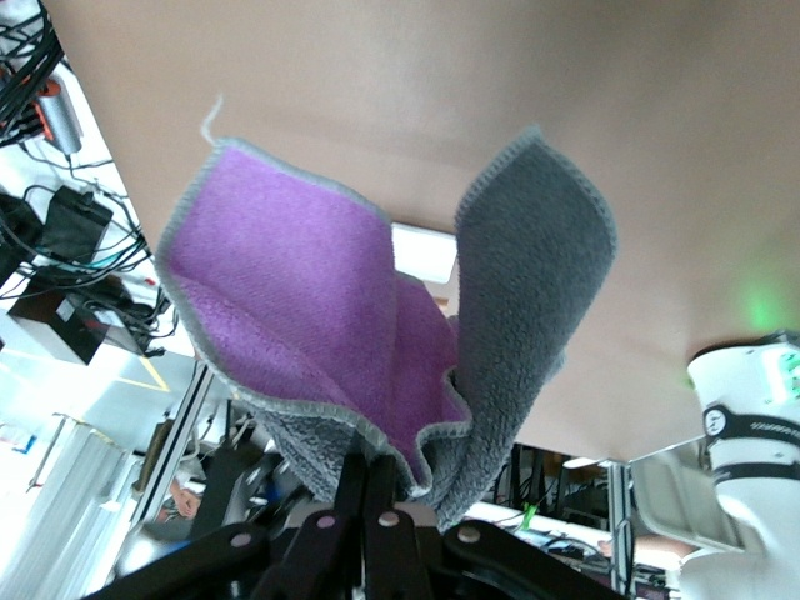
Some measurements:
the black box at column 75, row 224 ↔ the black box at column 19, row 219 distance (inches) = 5
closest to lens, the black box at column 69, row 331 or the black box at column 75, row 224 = black box at column 75, row 224
